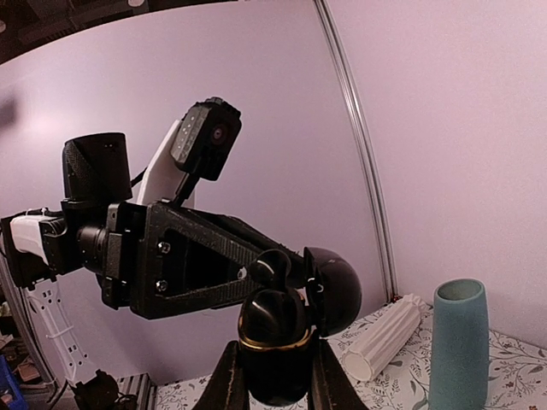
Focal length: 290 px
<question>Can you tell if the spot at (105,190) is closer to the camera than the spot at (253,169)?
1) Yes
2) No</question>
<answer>1) Yes</answer>
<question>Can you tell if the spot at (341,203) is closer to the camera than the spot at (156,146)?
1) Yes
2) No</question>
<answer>2) No</answer>
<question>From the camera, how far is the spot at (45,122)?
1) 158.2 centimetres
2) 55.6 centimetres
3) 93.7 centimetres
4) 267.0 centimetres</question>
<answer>2) 55.6 centimetres</answer>
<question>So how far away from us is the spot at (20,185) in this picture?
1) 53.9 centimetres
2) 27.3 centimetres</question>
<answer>1) 53.9 centimetres</answer>
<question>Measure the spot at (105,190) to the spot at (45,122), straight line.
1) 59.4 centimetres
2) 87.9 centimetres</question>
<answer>1) 59.4 centimetres</answer>
